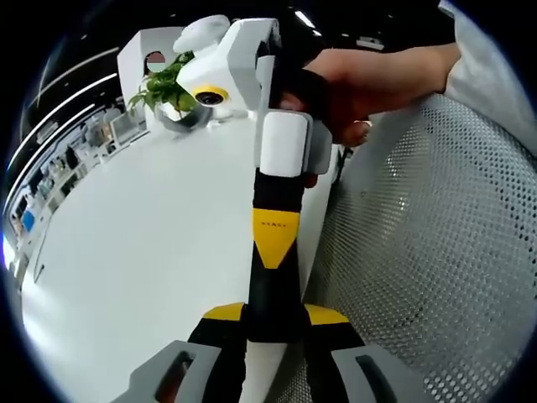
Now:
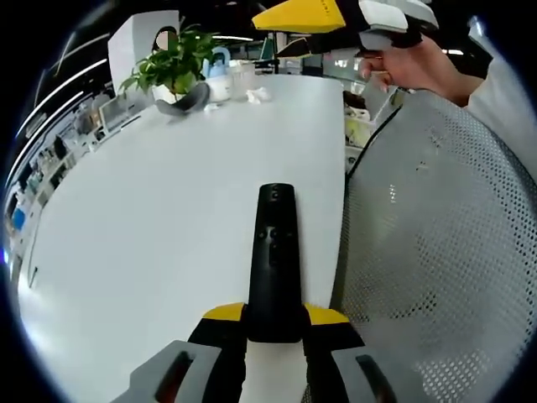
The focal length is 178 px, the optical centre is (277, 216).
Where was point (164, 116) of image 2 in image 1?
[170, 132]
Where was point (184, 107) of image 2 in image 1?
[188, 123]
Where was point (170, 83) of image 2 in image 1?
[175, 101]
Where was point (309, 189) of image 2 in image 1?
hidden
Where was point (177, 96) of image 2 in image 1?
[182, 114]
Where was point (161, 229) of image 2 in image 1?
[158, 233]
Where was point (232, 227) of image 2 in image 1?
[218, 232]
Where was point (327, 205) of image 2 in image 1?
[310, 211]
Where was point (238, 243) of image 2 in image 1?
[221, 246]
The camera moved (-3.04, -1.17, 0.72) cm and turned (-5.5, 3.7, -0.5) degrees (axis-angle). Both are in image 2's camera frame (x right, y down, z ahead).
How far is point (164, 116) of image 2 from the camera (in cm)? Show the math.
Match in image 1: (170, 132)
Lens distortion: too large to triangulate
Depth by eye ≈ 46.1 cm
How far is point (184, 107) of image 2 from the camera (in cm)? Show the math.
Match in image 1: (188, 123)
Lens distortion: too large to triangulate
Depth by eye ≈ 43.0 cm
